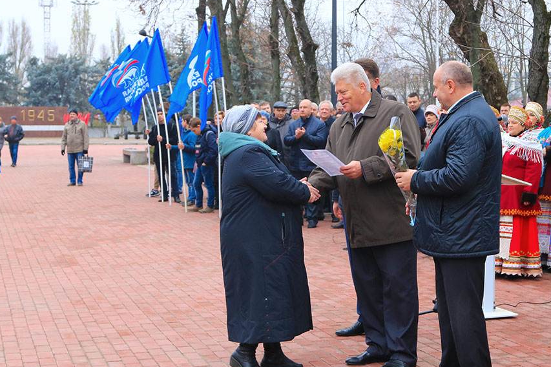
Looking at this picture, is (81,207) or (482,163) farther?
(81,207)

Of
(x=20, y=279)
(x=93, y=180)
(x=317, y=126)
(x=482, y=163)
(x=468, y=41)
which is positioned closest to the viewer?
(x=482, y=163)

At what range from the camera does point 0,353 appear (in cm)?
688

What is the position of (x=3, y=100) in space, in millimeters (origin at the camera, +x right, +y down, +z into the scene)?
(-22121, -6758, 72280)

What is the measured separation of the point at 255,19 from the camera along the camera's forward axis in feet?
138

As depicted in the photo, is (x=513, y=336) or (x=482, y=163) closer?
(x=482, y=163)

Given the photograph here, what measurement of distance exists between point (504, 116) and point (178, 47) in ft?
148

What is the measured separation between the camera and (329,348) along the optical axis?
271 inches

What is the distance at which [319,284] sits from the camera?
9677 mm

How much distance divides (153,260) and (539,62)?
27.6 ft

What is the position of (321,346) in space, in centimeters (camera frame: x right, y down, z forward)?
(36, 129, 696)

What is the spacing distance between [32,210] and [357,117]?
39.9 ft

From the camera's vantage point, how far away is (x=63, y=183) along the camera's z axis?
23.6 metres

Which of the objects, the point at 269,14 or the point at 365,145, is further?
the point at 269,14

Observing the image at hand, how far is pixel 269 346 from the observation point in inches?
243

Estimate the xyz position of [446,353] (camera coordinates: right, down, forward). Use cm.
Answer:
(112, 111, 570)

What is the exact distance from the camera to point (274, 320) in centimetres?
588

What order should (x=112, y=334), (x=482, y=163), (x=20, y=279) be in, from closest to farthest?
(x=482, y=163) → (x=112, y=334) → (x=20, y=279)

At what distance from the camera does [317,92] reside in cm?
2101

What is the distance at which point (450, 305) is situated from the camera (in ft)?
17.6

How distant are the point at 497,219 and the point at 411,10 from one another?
33.3 meters

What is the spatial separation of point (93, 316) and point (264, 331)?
9.18ft

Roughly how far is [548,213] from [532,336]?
333 cm
